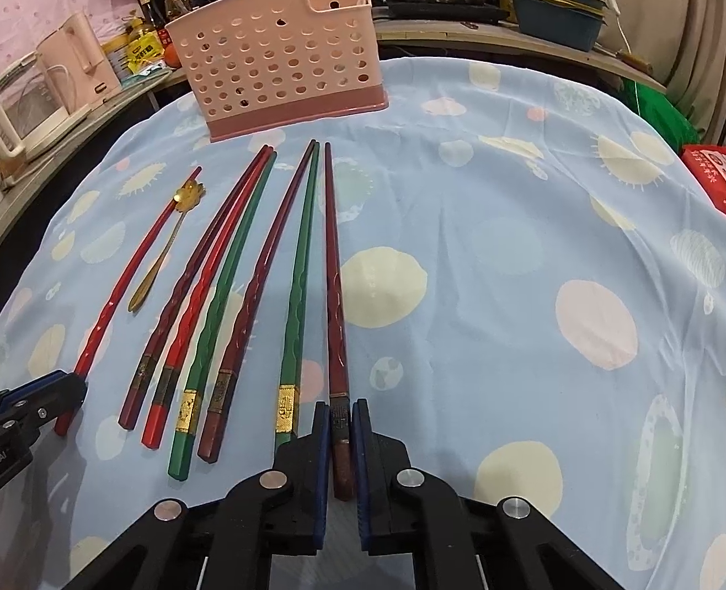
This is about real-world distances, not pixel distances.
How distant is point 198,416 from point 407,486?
0.338 ft

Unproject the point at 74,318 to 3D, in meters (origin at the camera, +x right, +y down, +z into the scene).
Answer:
(-0.206, 0.011, 0.181)

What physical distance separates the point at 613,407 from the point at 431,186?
0.514 ft

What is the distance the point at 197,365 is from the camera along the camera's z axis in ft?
0.466

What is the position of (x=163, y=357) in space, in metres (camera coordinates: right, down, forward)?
(-0.100, 0.030, 0.149)

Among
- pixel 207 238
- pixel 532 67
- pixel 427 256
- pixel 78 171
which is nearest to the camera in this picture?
pixel 427 256

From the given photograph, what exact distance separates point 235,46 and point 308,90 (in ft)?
0.271

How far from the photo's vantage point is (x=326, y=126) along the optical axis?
10.63 inches

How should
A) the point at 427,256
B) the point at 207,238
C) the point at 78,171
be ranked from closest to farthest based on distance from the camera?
the point at 427,256 → the point at 207,238 → the point at 78,171

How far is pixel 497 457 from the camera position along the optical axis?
106mm

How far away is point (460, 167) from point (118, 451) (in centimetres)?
25.4

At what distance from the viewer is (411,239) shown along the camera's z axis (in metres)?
0.176

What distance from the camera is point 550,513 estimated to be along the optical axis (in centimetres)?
8.9

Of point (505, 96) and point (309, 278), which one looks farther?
point (505, 96)

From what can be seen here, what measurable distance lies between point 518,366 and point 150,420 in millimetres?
161

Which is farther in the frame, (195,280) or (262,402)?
(195,280)

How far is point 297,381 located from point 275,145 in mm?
215

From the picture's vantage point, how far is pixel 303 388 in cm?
13.3

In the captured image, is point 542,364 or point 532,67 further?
point 532,67

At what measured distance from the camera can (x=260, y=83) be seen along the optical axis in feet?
0.866

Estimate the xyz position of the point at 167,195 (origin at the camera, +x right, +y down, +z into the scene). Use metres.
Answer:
(-0.164, -0.089, 0.249)

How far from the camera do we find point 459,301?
148 mm

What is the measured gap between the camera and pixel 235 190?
22.7 cm
